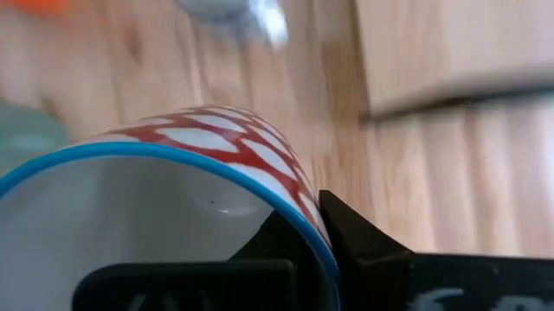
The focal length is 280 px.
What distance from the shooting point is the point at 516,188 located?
29.4 cm

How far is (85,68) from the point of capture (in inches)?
12.00

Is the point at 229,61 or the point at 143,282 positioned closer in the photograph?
the point at 143,282

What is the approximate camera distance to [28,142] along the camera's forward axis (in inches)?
9.03

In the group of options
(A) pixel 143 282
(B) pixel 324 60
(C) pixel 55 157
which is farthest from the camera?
(B) pixel 324 60

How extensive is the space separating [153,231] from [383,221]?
24.4 cm

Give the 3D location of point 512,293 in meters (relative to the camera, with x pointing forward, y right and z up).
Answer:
(0.036, 0.030, -0.018)

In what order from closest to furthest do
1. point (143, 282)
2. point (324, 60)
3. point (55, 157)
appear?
1. point (143, 282)
2. point (55, 157)
3. point (324, 60)

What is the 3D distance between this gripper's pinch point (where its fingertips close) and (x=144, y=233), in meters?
0.07

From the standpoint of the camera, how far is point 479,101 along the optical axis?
0.953ft

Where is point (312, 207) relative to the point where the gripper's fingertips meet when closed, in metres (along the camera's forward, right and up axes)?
(-0.028, -0.002, 0.004)

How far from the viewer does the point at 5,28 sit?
1.005 ft

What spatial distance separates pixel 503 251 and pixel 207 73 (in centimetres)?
37.0

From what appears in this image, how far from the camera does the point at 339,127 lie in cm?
29.8

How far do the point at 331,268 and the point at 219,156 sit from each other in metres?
0.04

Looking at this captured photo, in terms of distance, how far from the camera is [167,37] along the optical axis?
0.30 m

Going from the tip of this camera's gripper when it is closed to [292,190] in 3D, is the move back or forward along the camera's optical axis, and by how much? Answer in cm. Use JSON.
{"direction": "back", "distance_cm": 3.3}

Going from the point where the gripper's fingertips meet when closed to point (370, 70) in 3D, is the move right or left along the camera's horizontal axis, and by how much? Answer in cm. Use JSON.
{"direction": "right", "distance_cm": 6.9}

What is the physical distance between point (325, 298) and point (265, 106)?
0.808 ft

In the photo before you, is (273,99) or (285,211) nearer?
(285,211)

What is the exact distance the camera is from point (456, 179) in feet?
0.97

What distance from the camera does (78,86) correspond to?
1.003ft

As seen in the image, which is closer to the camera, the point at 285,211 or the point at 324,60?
the point at 285,211

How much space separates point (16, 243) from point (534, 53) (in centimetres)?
36.2

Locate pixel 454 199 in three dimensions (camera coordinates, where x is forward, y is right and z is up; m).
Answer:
(0.297, 0.184, -0.046)

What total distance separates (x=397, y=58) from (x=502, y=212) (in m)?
0.20

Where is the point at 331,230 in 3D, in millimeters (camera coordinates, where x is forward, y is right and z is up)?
(76, 13, -20)
